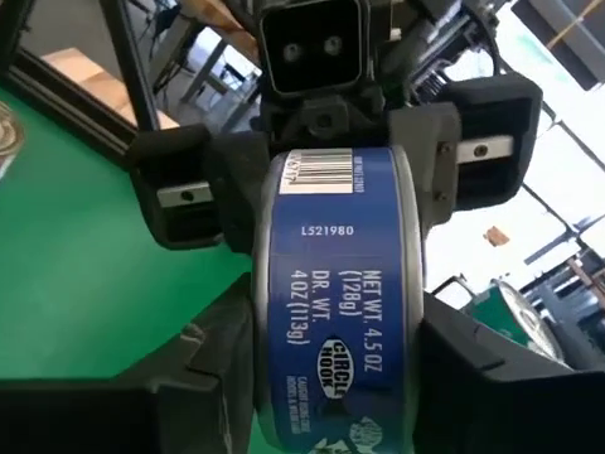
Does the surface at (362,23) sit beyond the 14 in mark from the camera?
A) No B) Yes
A) No
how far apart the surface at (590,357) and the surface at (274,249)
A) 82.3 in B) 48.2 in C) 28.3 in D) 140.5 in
D) 140.5 in
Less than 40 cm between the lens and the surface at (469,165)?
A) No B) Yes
B) Yes
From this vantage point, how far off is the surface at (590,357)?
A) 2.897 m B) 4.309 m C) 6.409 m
A) 2.897 m
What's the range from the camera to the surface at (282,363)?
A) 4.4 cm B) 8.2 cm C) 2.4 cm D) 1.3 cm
B) 8.2 cm
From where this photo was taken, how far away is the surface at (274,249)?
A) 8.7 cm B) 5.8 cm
A) 8.7 cm
